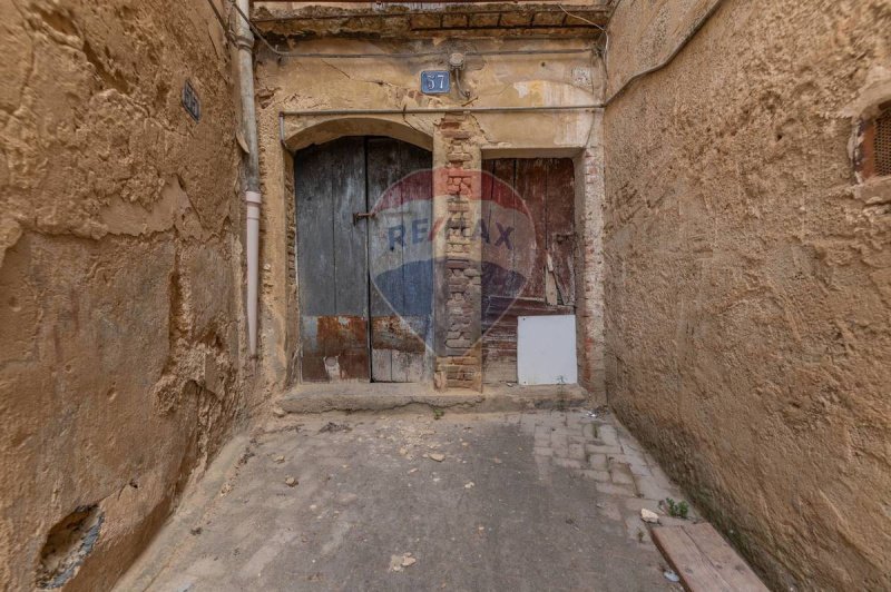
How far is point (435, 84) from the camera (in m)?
3.11
